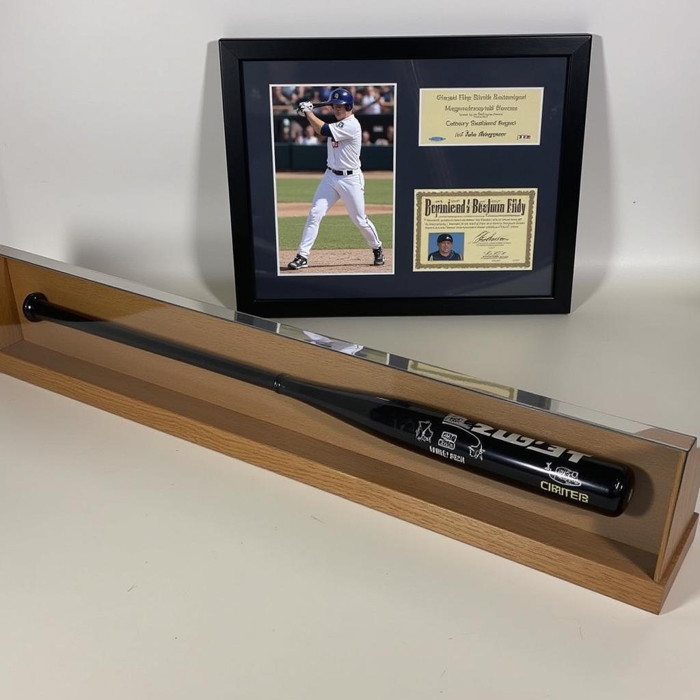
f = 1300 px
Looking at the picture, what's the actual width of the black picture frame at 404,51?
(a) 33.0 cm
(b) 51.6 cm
b
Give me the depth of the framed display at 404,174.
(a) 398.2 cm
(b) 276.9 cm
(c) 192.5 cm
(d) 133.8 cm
c
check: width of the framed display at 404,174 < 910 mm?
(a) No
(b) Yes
b
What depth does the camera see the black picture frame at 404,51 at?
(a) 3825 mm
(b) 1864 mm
b
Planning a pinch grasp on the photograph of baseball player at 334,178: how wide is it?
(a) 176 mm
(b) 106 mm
a
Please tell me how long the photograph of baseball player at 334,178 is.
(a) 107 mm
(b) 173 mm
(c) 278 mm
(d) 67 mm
c
